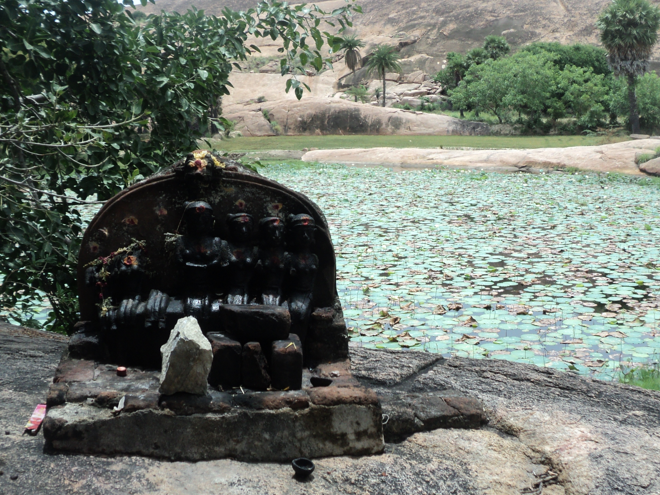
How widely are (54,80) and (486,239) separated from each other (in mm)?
5265

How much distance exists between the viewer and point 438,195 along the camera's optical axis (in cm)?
1176

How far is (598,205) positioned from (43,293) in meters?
8.57

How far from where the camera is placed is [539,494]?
88.9 inches

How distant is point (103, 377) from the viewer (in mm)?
2609

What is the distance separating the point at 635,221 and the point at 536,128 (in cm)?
2074

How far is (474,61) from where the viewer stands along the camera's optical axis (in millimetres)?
36508

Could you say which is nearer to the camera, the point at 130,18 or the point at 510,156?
the point at 130,18

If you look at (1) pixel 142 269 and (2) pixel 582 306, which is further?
(2) pixel 582 306

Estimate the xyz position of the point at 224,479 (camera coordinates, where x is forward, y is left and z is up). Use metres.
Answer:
(2.19, 0.36, -0.79)

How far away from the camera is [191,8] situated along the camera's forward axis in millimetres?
4542

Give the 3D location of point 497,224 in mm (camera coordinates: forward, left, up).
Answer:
(8861, -2365, 329)

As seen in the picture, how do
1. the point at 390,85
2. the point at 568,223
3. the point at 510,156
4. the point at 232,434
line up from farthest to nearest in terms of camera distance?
the point at 390,85 > the point at 510,156 > the point at 568,223 > the point at 232,434

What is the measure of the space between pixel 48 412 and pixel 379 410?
121 centimetres

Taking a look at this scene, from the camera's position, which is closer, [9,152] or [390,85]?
[9,152]

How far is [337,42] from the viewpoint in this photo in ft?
13.7

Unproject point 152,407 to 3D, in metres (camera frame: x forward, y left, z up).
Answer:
(2.32, 0.64, -0.58)

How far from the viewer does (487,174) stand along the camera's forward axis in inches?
616

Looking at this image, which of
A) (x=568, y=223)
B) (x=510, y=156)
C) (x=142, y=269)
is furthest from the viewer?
(x=510, y=156)

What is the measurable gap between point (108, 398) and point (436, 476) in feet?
4.07

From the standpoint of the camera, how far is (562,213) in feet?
31.6

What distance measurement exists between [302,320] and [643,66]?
89.4 feet

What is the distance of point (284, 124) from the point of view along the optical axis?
1127 inches
